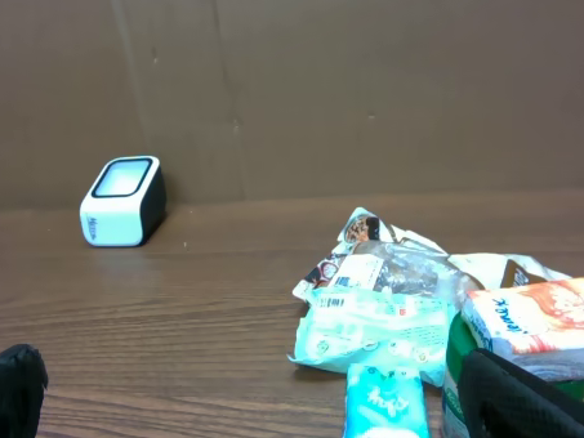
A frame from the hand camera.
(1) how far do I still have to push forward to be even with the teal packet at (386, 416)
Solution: About 0.109 meters.
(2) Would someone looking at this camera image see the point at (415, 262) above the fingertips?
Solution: Yes.
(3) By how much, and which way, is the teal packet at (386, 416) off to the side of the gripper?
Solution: Right 0.076 meters.
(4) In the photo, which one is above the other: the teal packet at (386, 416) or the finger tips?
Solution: The finger tips.
